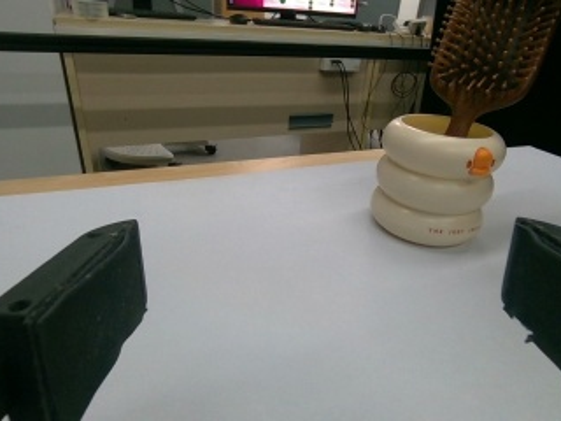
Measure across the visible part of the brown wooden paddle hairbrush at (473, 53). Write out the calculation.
True size ≈ 8.1 cm
Endpoints: (439, 40), (533, 78)
Size in pixels = sqrt((533 - 439)^2 + (78 - 40)^2) = 101 px
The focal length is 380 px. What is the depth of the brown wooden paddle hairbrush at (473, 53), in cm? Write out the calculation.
Distance = focal length * true size / size in pixels = 380 * 8.1 / 101 = 30.5 cm
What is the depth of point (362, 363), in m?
0.220
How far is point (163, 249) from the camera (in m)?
0.310
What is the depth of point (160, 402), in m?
0.191
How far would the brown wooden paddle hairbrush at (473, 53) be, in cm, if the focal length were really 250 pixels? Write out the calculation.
Distance = focal length * true size / size in pixels = 250 * 8.1 / 101 = 20.0 cm
